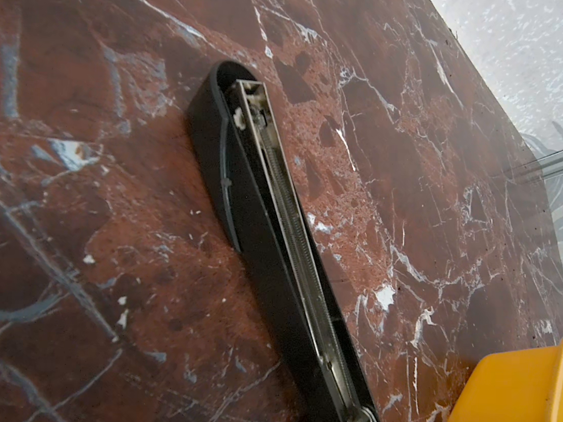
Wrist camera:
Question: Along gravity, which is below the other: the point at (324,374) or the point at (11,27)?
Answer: the point at (11,27)

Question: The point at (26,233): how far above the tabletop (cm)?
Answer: 0.0cm

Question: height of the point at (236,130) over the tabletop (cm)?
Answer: 2.5cm

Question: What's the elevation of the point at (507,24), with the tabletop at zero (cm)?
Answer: 4.8cm

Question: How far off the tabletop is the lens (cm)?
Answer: 12.0cm

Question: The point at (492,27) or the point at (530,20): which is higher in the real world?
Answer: the point at (530,20)

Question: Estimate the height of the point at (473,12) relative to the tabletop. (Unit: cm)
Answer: 2.2cm

